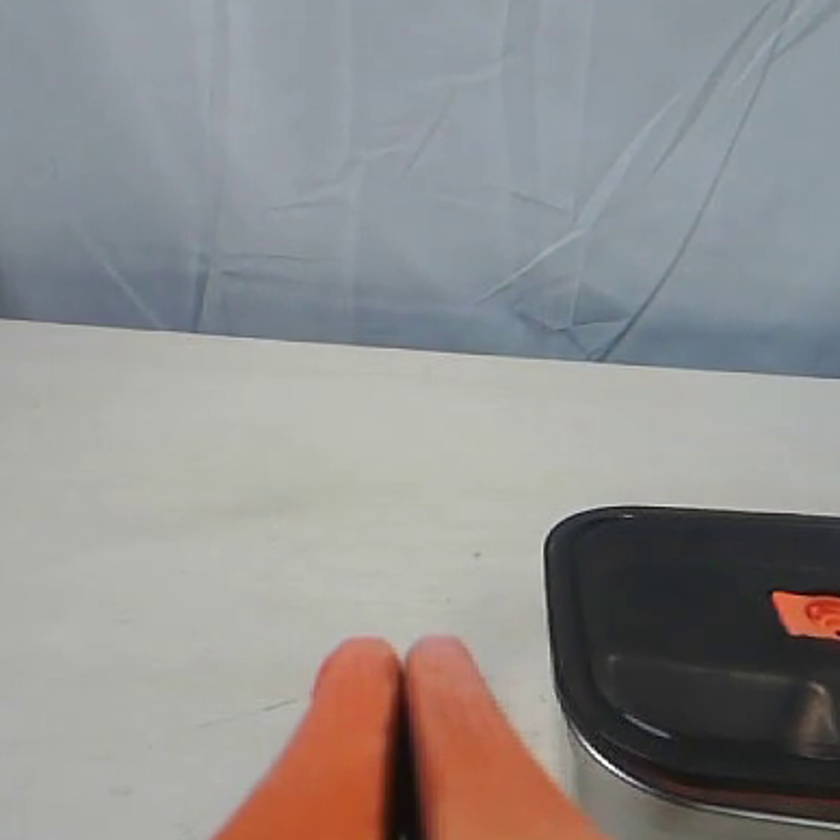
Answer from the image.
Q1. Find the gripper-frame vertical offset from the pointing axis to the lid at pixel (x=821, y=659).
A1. down: 11cm

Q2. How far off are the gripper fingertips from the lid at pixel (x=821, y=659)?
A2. 25cm

